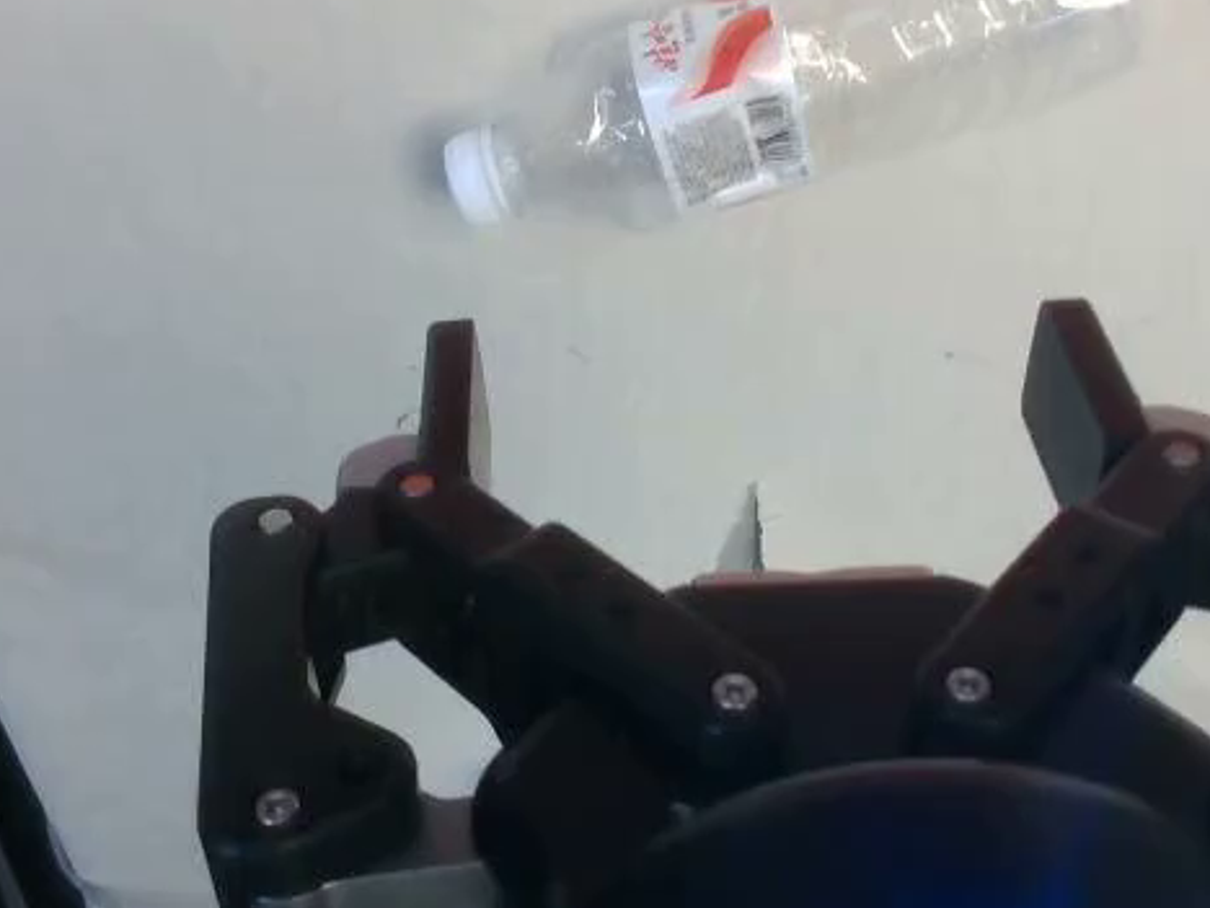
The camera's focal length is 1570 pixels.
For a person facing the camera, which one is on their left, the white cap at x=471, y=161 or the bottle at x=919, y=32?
the bottle
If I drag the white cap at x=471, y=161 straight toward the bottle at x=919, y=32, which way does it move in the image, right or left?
right
